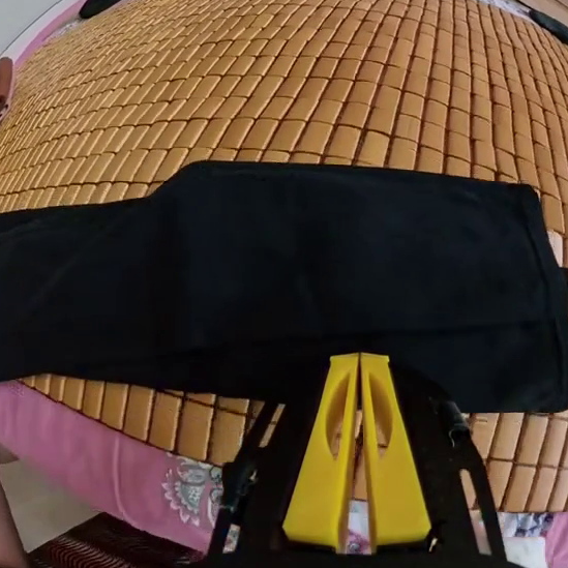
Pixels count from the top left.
Determine whether the spot at (537, 175) is positioned at a distance of less than 30 cm from the camera.
(A) No
(B) Yes
B
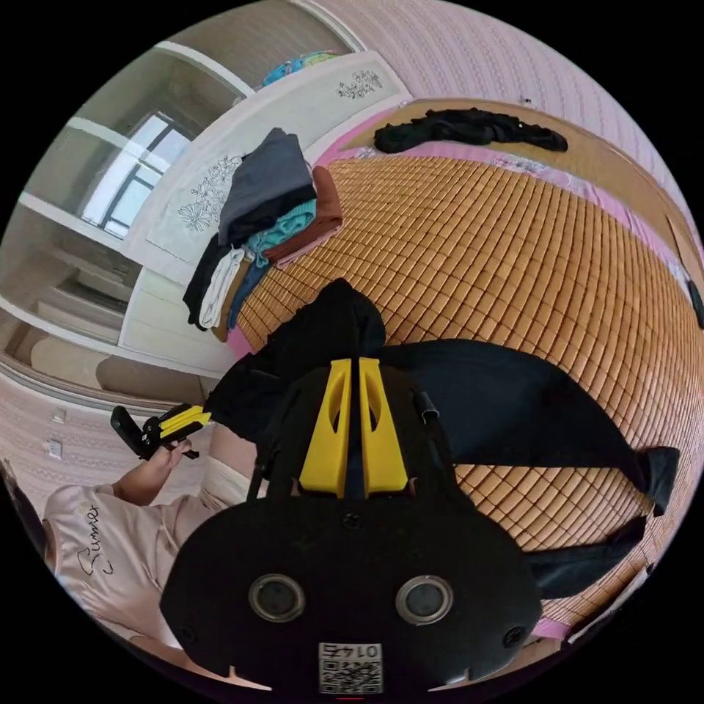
Determine whether the spot at (396, 451) is positioned at a distance of less than 10 cm from the camera.
(A) Yes
(B) No
A
